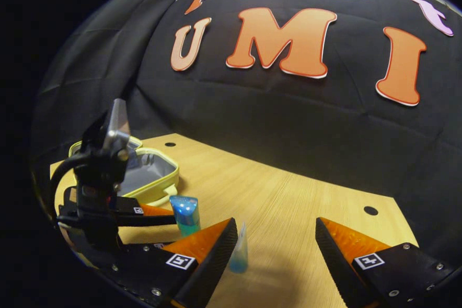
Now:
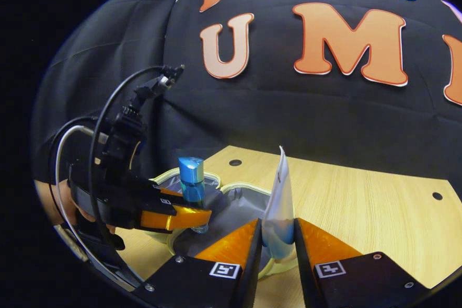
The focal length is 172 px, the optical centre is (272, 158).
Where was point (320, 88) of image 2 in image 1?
[245, 80]
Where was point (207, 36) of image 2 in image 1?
[179, 35]
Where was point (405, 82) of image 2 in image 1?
[323, 74]
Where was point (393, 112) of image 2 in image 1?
[313, 104]
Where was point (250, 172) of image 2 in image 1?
[176, 152]
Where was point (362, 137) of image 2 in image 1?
[279, 129]
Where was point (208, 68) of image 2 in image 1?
[171, 62]
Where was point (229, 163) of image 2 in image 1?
[165, 144]
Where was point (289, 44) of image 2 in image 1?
[228, 43]
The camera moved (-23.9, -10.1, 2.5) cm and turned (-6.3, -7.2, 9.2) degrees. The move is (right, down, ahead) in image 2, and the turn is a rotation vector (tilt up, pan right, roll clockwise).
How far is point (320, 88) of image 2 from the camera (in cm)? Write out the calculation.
Match in image 1: (245, 80)
Lens distortion: too large to triangulate
Estimated depth ≈ 49.9 cm
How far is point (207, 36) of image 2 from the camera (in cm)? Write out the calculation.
Match in image 1: (179, 35)
Lens distortion: too large to triangulate
Estimated depth ≈ 49.9 cm
